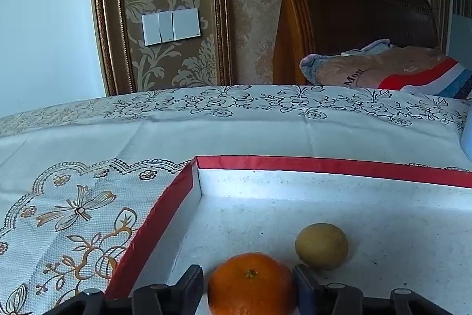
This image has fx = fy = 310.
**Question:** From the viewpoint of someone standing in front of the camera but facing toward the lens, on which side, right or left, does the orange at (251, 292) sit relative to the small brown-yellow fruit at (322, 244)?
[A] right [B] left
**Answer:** A

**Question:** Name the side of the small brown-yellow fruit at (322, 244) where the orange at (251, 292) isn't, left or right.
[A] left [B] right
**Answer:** B

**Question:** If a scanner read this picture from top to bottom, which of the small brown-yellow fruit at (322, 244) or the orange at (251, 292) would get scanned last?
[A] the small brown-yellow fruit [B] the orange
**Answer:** B

